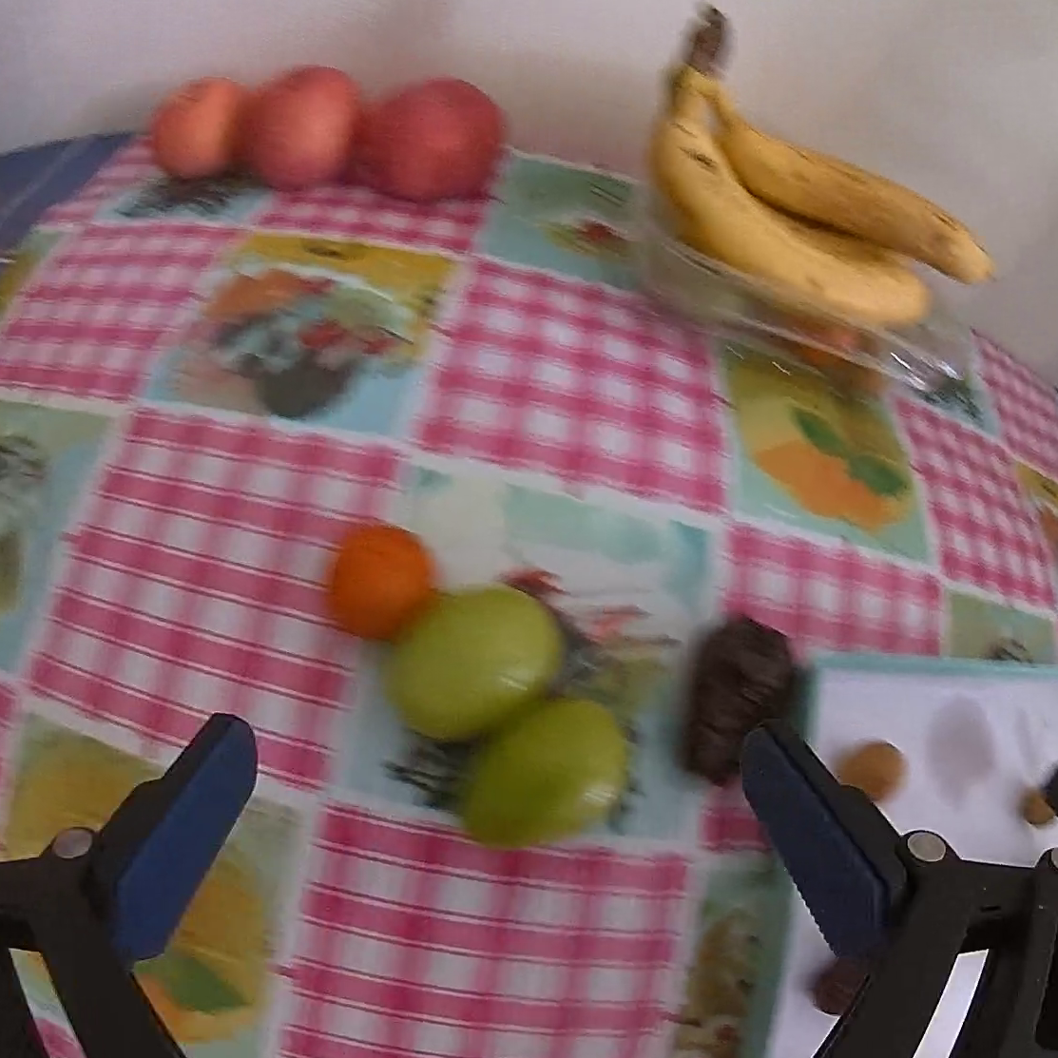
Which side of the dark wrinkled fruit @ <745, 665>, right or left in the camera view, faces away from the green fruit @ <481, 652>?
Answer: right
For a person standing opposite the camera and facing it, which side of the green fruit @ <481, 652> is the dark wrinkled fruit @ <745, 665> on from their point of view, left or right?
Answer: left
